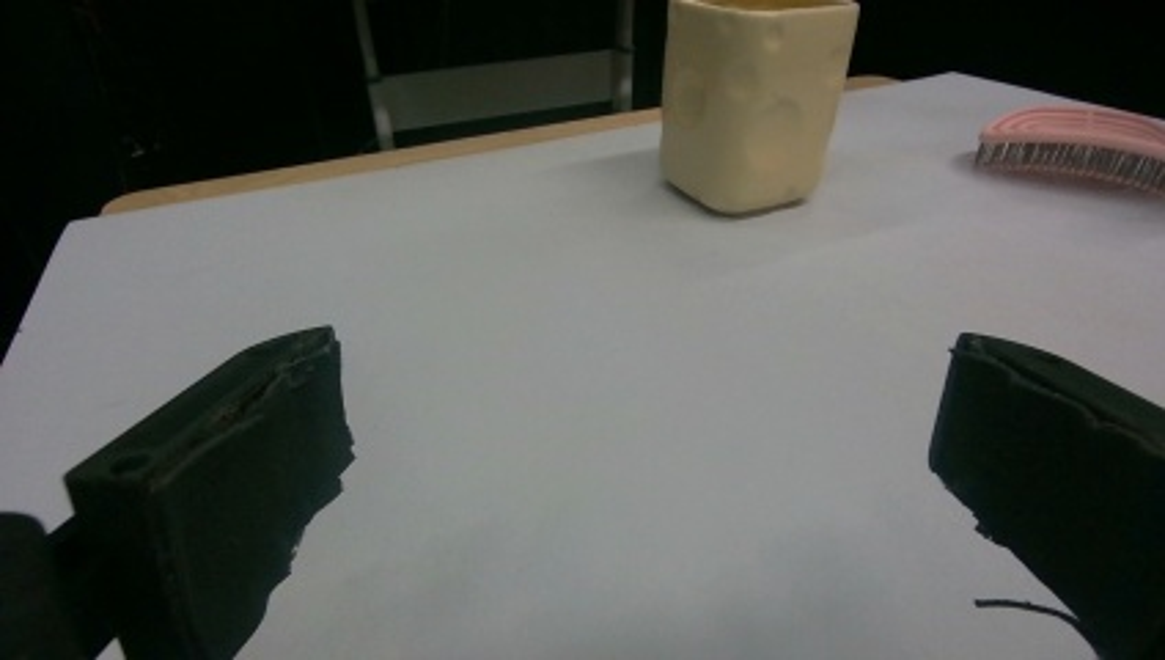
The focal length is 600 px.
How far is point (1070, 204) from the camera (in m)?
0.370
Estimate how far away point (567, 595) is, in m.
0.167
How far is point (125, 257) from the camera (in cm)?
32.5
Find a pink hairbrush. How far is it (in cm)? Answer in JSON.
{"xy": [1061, 141], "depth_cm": 38.5}
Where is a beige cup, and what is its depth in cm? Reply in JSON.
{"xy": [759, 50], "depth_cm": 29.7}
